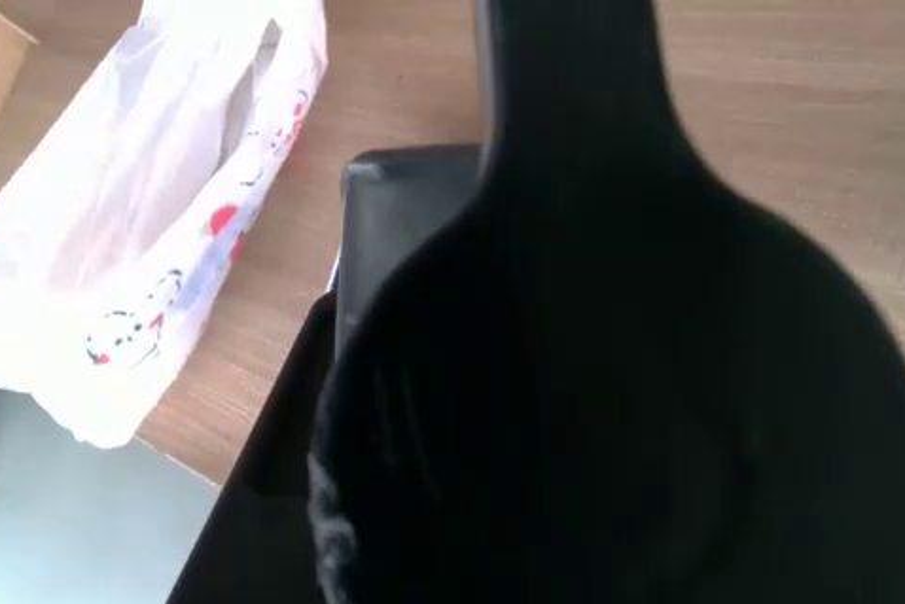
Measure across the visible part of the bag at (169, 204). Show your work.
Actual span ≈ 16.2 cm
Endpoints: (42, 142), (241, 240)
Span in the image = √((241 - 42)² + (240 - 142)²) = 222 px
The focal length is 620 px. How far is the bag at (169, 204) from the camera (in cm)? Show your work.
Distance = focal length · actual span / span in the image = 620 · 16.2 / 222 = 45.2 cm
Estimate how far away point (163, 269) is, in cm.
41.6
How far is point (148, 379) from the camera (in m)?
0.456
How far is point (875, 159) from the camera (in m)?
0.341
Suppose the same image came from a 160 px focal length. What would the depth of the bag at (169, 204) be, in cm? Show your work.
Distance = focal length · actual span / span in the image = 160 · 16.2 / 222 = 11.7 cm
